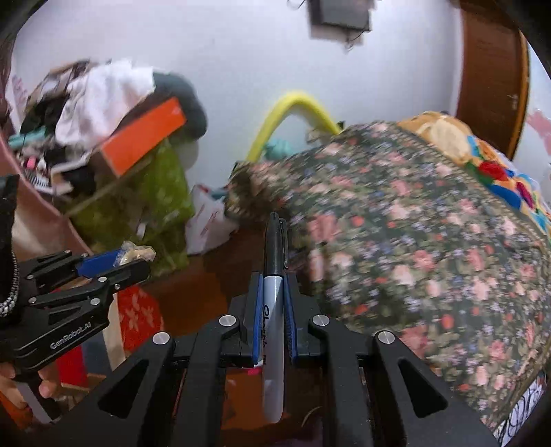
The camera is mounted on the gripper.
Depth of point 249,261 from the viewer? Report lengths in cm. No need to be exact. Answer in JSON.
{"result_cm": 94}
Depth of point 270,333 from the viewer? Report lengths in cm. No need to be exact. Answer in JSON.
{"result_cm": 10}
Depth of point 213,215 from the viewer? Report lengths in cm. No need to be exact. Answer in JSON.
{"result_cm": 92}
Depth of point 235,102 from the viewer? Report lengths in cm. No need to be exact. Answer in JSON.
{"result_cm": 91}
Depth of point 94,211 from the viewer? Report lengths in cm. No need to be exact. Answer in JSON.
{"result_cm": 48}
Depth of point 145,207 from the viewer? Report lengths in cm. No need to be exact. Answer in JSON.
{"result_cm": 61}
